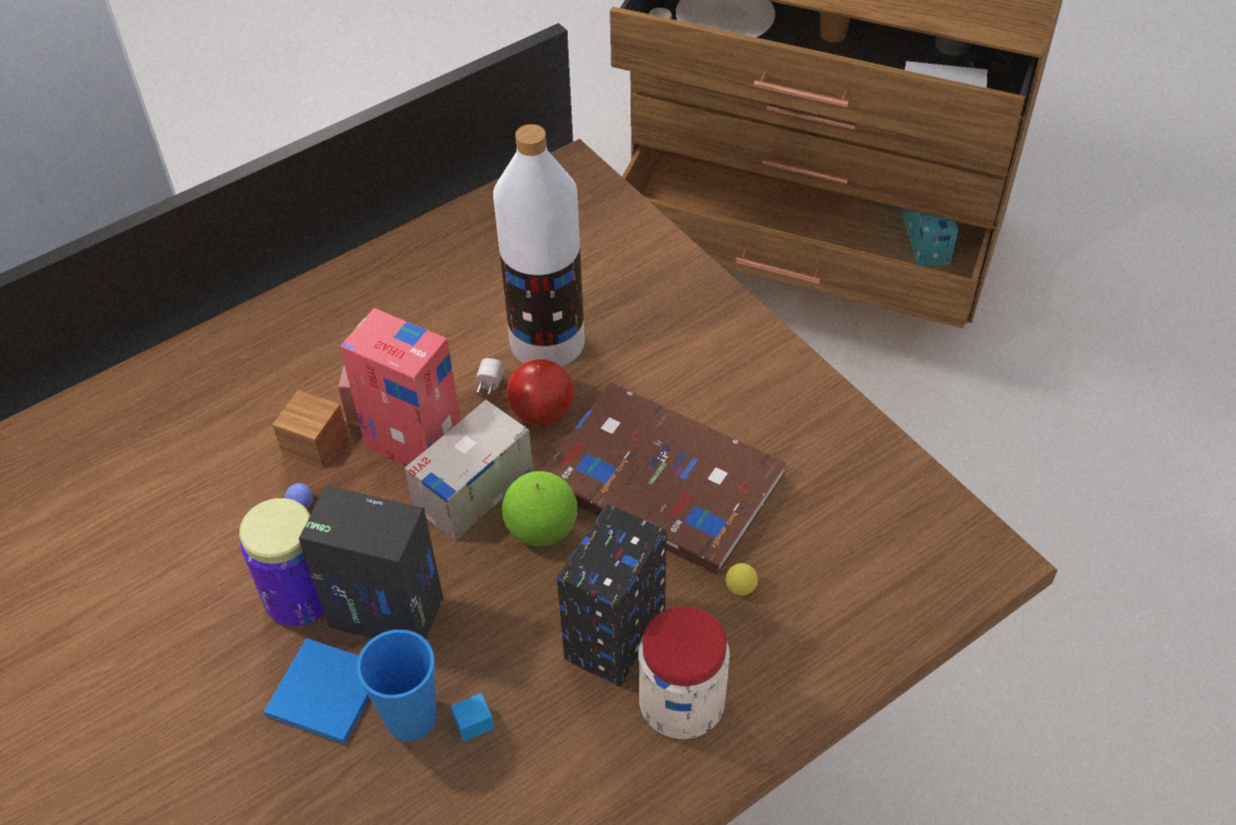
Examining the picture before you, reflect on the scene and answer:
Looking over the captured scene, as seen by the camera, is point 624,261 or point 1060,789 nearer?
point 624,261

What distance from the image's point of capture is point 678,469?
1506 millimetres

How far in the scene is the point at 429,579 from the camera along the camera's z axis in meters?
1.37

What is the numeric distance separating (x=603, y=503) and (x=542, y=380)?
0.15 metres

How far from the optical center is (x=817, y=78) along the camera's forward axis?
7.573 feet

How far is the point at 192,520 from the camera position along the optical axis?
4.918ft

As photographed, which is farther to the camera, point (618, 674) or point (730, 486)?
point (730, 486)

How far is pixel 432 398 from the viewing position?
57.08 inches

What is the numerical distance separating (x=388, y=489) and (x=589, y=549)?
1.068ft

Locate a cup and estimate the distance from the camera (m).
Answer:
(398,674), 1.332 m

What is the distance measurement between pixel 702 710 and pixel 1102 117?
2.29m

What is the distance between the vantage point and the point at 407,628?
1.37 metres

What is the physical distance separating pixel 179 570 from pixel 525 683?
0.39 meters

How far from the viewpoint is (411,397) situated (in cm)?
142.5

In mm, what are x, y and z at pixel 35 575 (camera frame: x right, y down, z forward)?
(-605, 169, 1458)

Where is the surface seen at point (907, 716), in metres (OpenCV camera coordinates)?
(0.458, 0.480, 2.222)

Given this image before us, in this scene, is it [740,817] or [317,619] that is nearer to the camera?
[317,619]

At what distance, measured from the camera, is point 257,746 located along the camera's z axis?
4.377 feet
